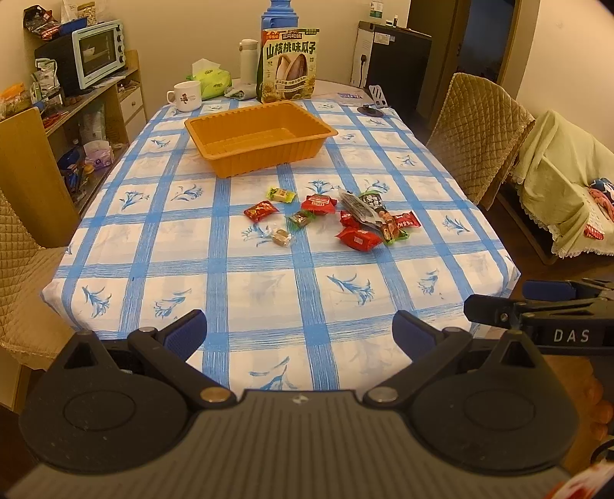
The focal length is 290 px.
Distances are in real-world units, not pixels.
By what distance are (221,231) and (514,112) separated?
1005mm

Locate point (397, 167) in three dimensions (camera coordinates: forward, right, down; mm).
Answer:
(601, 219, -168)

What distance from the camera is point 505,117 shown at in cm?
74.5

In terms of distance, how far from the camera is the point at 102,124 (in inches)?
42.84

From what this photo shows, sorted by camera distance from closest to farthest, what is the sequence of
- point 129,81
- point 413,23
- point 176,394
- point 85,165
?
point 176,394 → point 85,165 → point 129,81 → point 413,23

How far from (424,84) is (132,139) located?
113.39 inches

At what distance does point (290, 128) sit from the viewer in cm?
66.7

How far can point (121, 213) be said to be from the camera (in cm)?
43.7

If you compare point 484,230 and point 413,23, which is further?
point 413,23

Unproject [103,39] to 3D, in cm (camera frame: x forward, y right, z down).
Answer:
(88.7, -97.3, -101.1)

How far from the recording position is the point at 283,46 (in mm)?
695

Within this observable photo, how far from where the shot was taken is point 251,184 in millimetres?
512

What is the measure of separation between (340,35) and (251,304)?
4.946 ft

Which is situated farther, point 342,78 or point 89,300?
point 342,78

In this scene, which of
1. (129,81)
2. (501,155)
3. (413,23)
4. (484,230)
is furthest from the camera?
(413,23)

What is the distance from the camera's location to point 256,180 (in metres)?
0.521

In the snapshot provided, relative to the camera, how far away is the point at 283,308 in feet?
1.124

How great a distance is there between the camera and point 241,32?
1.186m

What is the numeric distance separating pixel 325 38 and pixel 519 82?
58.02 inches

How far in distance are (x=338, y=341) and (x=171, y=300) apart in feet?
0.697

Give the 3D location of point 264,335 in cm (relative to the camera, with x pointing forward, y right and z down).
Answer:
(31.5, -4.1, 10.6)

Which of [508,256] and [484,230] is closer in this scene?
[508,256]

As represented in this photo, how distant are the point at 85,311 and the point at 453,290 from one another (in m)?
0.525
